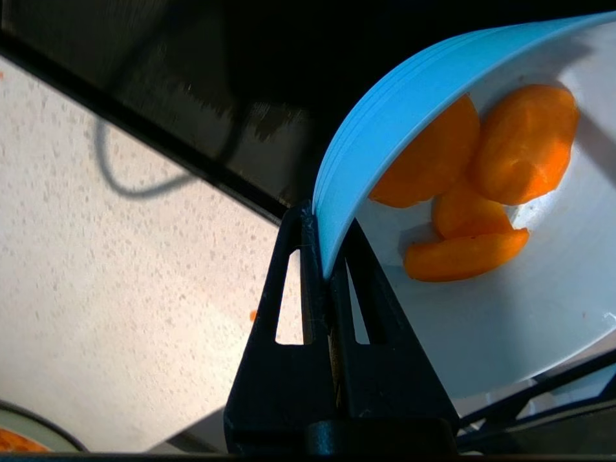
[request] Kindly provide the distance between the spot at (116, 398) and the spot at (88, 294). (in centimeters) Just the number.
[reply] 17.8
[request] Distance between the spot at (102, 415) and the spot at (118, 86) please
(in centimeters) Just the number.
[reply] 43.4
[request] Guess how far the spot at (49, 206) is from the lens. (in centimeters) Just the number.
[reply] 27.9
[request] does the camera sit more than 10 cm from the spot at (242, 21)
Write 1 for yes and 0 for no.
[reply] 1
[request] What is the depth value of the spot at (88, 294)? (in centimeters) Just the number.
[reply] 33.4
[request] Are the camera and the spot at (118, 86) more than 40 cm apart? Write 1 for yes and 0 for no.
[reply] 0
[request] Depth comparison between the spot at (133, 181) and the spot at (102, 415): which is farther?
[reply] spot at (102, 415)
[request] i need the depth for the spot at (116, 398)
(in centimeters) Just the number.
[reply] 44.8
